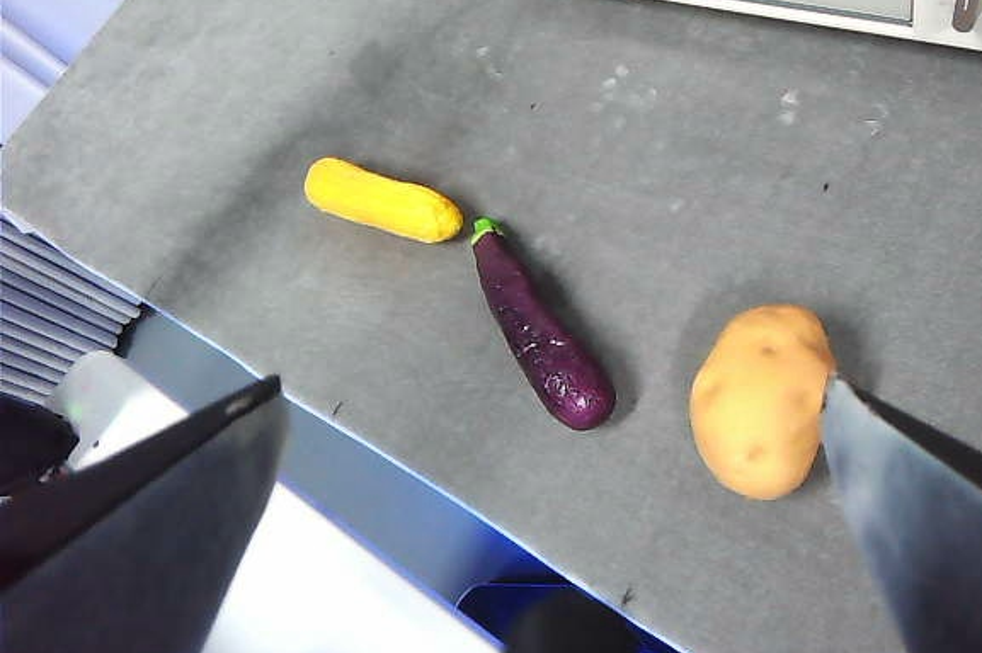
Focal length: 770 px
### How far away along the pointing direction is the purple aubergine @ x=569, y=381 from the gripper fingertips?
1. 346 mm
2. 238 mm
2

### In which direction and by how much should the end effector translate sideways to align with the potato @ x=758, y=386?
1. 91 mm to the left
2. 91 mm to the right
2

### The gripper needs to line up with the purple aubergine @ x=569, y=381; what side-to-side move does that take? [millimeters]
6 mm to the right

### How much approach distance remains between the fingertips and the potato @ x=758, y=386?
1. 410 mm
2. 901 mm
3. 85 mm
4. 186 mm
4

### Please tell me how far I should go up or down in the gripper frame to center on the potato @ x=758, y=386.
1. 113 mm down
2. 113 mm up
1

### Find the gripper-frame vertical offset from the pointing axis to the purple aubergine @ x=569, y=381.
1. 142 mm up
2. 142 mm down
2

